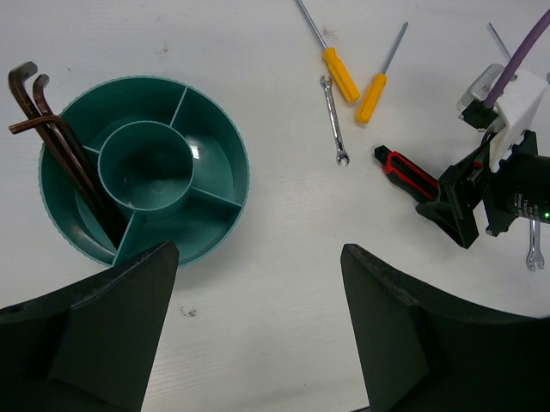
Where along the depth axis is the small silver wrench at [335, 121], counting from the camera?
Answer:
39.2 centimetres
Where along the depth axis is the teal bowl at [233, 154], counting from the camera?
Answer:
30.0 centimetres
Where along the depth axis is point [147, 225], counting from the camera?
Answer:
29.2 centimetres
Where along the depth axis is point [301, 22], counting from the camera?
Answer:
39.4 centimetres
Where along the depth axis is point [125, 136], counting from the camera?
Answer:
23.2 centimetres
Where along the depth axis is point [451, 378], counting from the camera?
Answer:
6.2 centimetres
